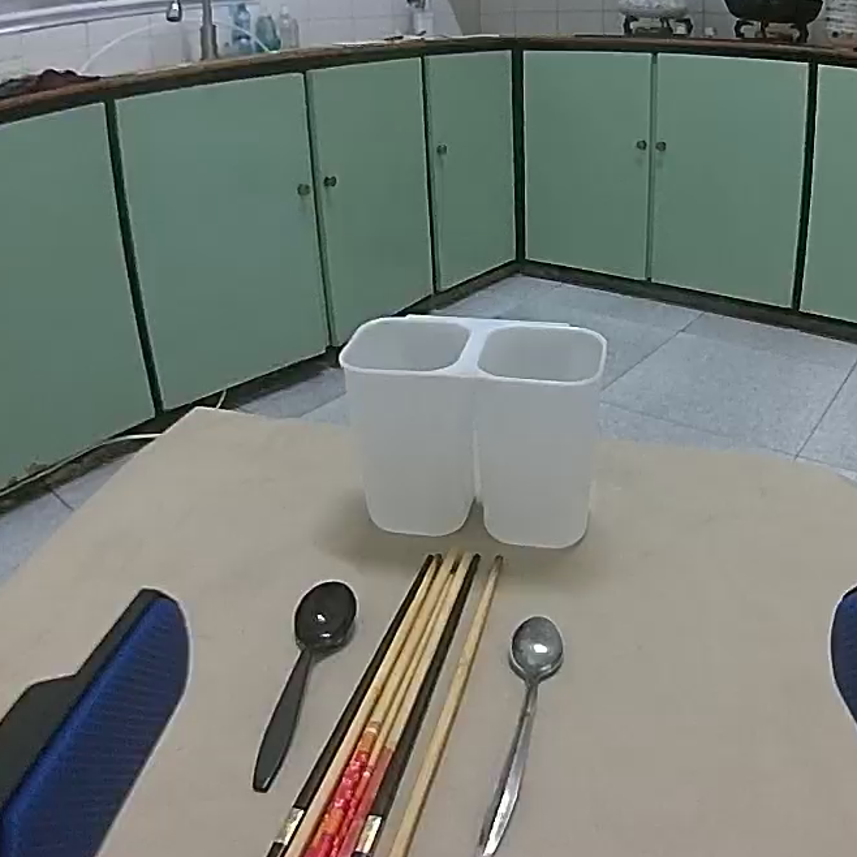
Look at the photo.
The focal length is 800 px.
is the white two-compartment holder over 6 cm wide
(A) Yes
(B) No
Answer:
A
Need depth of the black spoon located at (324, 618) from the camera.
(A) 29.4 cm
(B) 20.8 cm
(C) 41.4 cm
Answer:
C
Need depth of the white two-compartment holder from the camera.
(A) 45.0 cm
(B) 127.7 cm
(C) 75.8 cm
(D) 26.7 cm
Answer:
A
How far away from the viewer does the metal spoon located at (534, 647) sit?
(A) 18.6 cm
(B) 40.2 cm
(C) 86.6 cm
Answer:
B
